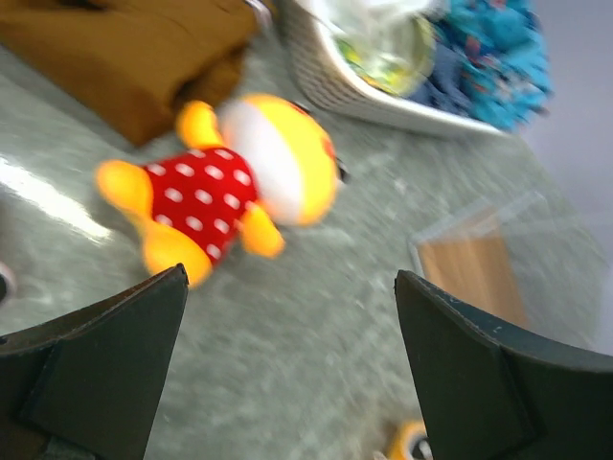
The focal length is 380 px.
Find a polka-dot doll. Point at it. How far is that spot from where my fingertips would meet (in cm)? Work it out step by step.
Where the fingertips would meet: at (290, 277), depth ~ 14.9 cm
Polka-dot doll: at (261, 172), depth ~ 27.7 cm
Forward = object depth - fingertip depth = 27.7 - 14.9 = 12.8 cm
Right of the fingertips ~ -2.7 cm
Down from the fingertips ~ -6.2 cm
Straight-line distance = sqrt(forward**2 + right**2 + down**2) = sqrt(12.8**2 + (-2.7)**2 + (-6.2)**2) = 14.5 cm
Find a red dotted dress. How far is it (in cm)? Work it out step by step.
Pixel: (205, 189)
Edges: (162, 161), (239, 220)
Apparent size = sqrt((239 - 162)**2 + (220 - 161)**2) = 97 px
Real size ~ 6.7 cm
Depth = focal length * real size / apparent size = 380 * 6.7 / 97 = 26.2 cm
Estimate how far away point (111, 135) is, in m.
0.291
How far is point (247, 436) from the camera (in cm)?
32.3
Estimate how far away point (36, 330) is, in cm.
8.5
